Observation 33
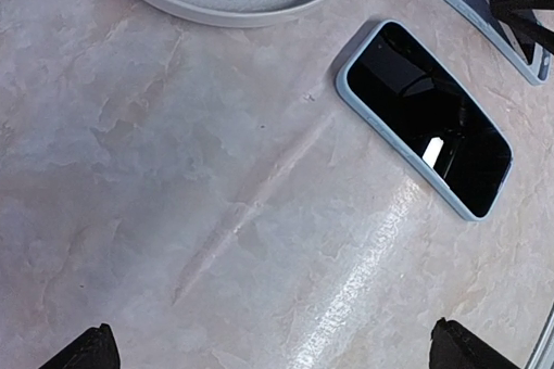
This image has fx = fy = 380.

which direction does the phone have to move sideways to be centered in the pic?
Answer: Left.
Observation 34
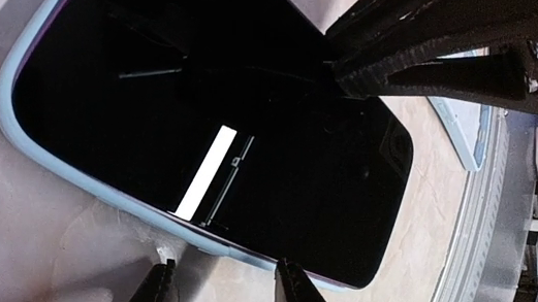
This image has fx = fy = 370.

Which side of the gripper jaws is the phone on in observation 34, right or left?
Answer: Left.
